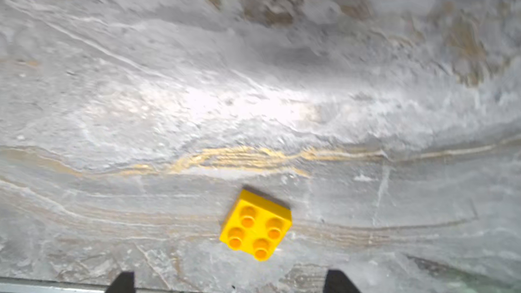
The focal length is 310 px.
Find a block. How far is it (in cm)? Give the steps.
Location: (257, 223)
Endpoints: (229, 215), (282, 239)
Size in pixels = √((282 − 229)² + (239 − 215)²) = 58 px
Actual size ≈ 3.2 cm
Distance from the camera = focal length × actual size ÷ size in pixels = 310 × 3.2 ÷ 58 = 17.1 cm
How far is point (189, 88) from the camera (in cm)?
15.8
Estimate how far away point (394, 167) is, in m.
0.167
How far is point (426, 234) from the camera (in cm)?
18.1
